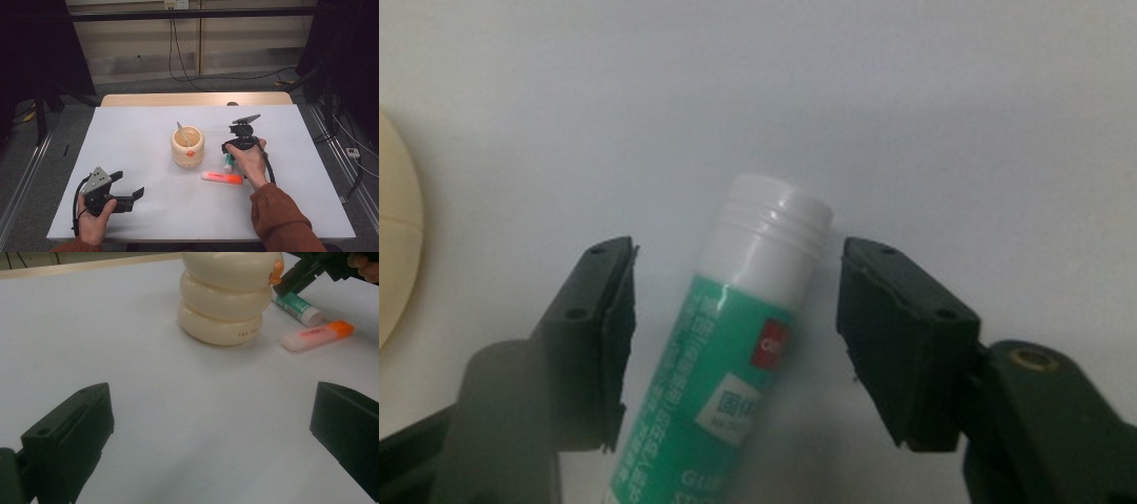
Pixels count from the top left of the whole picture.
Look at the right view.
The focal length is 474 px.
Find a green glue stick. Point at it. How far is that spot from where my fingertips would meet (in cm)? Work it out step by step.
Where the fingertips would meet: at (733, 270), depth ≈ 11.2 cm
Green glue stick: at (729, 374), depth ≈ 9.8 cm
Ahead = object depth - fingertip depth = 9.8 - 11.2 = -1.4 cm
Right of the fingertips ≈ -0.2 cm
Down from the fingertips ≈ 2.1 cm
Distance = √(ahead² + right² + down²) = √((-1.4)² + (-0.2)² + 2.1²) = 2.5 cm
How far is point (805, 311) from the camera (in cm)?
12.2
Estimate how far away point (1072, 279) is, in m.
0.112
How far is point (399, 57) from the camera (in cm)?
15.3
